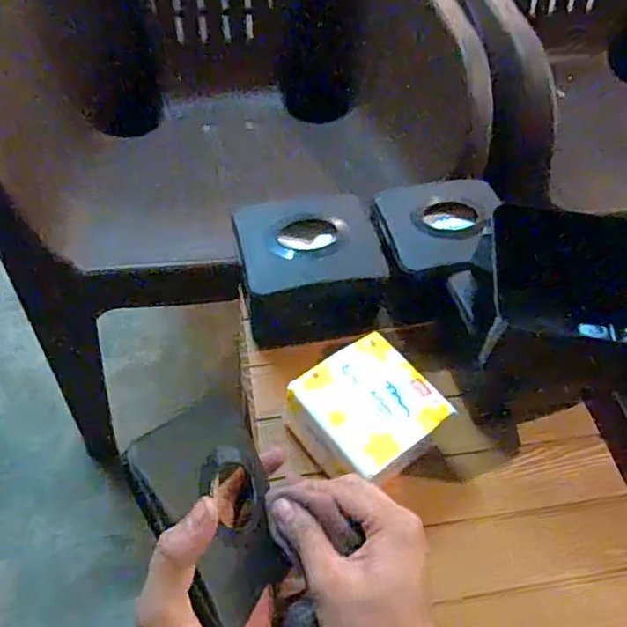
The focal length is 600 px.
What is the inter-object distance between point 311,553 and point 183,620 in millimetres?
90

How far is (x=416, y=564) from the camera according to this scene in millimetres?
347

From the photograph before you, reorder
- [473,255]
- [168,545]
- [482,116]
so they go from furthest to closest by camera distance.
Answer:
[482,116]
[473,255]
[168,545]

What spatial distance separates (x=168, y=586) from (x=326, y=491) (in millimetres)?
123

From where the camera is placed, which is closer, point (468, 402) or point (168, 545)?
point (168, 545)

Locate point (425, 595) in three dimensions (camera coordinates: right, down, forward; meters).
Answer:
(0.064, 0.162, 0.343)

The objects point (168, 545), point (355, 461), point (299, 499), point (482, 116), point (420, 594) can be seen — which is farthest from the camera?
point (482, 116)

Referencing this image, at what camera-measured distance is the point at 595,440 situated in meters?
0.518

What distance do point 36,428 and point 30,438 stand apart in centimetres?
2.0

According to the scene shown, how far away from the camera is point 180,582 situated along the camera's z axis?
0.296m

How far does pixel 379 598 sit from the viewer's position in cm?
33.8

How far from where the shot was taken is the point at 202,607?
307mm

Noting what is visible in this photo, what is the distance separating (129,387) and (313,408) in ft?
2.850

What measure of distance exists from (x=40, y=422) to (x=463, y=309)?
0.816m

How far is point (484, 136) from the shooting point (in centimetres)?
67.7

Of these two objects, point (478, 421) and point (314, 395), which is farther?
point (478, 421)

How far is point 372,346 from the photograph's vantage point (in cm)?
49.9

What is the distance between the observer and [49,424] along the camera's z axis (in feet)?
3.389

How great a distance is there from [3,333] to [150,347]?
28.2cm

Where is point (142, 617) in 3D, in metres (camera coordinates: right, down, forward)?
(-0.084, 0.149, 0.293)

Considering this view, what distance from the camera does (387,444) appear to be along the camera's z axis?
44.5 centimetres

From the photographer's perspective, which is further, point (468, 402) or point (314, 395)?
point (468, 402)

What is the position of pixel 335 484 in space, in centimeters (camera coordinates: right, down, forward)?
(1.4, 11.2, 39.1)
